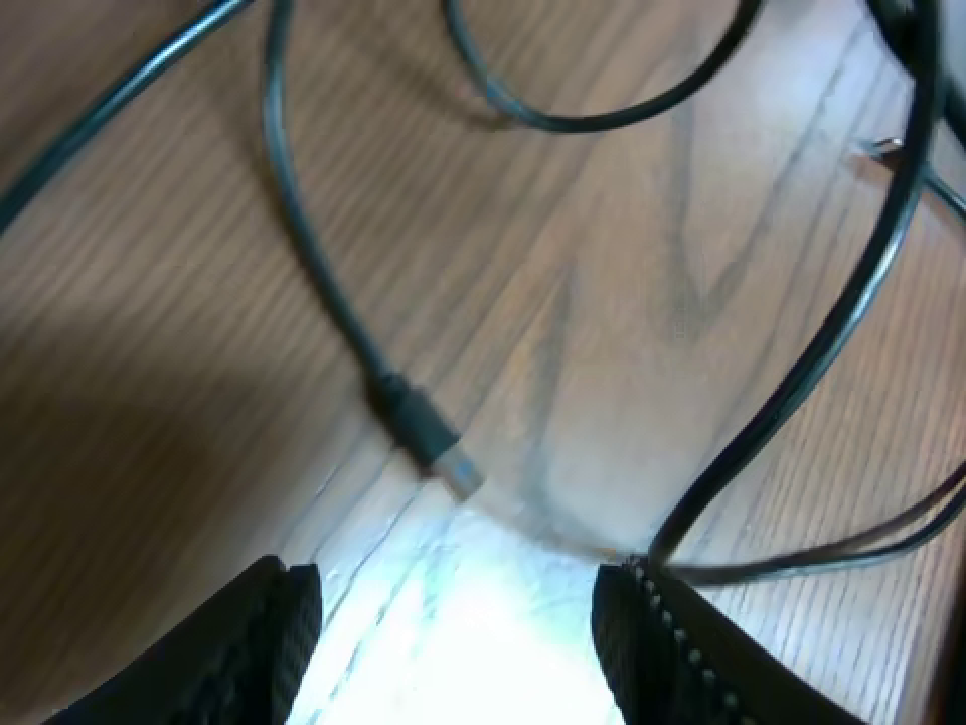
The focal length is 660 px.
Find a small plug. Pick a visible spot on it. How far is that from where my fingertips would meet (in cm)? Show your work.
Where the fingertips would meet: pixel (453, 595), depth ≈ 9.5 cm
Small plug: pixel (421, 431), depth ≈ 16.7 cm
Ahead = object depth − fingertip depth = 16.7 − 9.5 = 7.2 cm
Right of the fingertips ≈ -0.9 cm
Down from the fingertips ≈ -1.6 cm
Straight-line distance = √(ahead² + right² + down²) = √(7.2² + (-0.9)² + (-1.6)²) = 7.4 cm
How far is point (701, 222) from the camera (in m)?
0.219
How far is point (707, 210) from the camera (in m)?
0.221
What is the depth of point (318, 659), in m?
0.151
